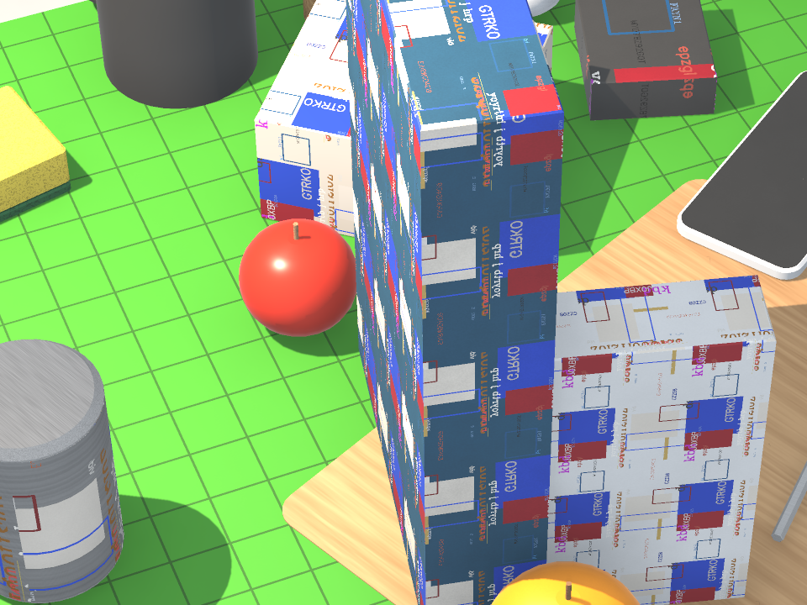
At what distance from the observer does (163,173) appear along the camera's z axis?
1478 mm

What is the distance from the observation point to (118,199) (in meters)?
1.464

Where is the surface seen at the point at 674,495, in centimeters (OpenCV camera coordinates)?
(12.1, 8.6, 121.0)

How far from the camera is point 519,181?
105.3cm

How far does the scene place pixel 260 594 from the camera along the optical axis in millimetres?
1277

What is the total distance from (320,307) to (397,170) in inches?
10.01

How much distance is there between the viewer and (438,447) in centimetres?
115.7

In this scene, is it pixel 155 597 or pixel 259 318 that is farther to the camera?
pixel 259 318

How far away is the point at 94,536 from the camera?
125.5 centimetres

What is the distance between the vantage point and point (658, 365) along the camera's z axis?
3.762ft

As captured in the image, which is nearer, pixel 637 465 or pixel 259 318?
pixel 637 465

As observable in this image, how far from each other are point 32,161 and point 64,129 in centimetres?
6.7

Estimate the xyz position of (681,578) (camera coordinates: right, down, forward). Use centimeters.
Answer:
(12.8, 12.8, 125.4)

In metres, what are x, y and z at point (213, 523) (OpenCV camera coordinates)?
(-0.091, 0.107, 1.307)

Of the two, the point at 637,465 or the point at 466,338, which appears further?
the point at 637,465

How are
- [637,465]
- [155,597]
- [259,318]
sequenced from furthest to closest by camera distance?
[259,318], [155,597], [637,465]

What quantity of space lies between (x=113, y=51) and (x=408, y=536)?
1.243 feet

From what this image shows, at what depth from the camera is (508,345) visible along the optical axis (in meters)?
1.119

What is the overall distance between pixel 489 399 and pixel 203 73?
422 mm

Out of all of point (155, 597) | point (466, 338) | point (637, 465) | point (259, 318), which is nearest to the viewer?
point (466, 338)

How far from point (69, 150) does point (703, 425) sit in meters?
0.465

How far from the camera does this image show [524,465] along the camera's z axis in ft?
3.858

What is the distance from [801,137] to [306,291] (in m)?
0.305
